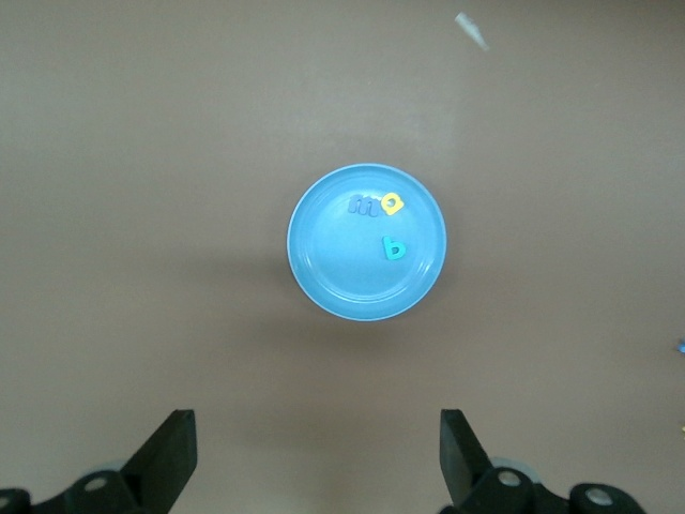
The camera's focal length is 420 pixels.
Looking through the camera, the blue plate at [333, 269] is about 53 centimetres away.
From the lens, the point at [412, 394] is about 58 centimetres away.
The distance from the camera to the point at [522, 142] is 52 centimetres.
Of the two, the point at [252, 127] and the point at [502, 418], the farther is the point at [502, 418].
The point at [217, 233] sits 53 centimetres from the camera.
In this photo, of the point at [466, 116] and the point at [647, 446], the one closer to the camera is the point at [466, 116].
